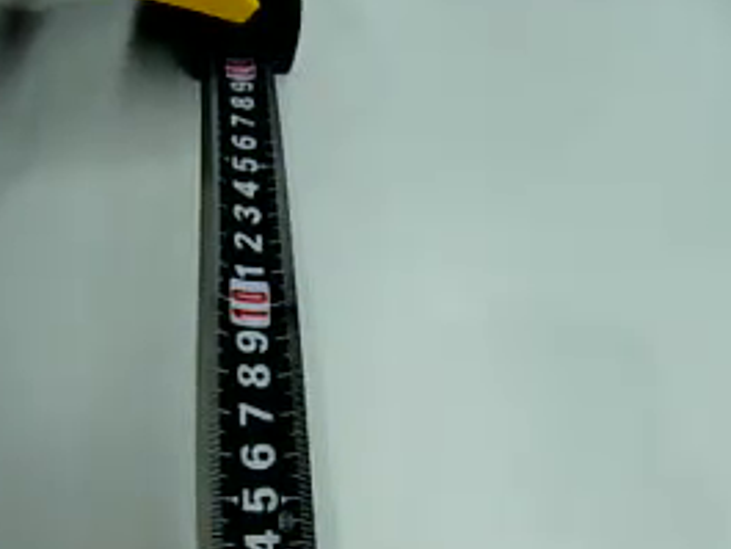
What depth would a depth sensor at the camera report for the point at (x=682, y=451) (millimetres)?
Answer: 151 mm, roughly.
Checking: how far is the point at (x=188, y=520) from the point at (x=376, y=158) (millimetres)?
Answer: Roughly 124 mm in a straight line.
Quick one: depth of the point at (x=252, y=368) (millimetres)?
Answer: I'd say 125 mm.
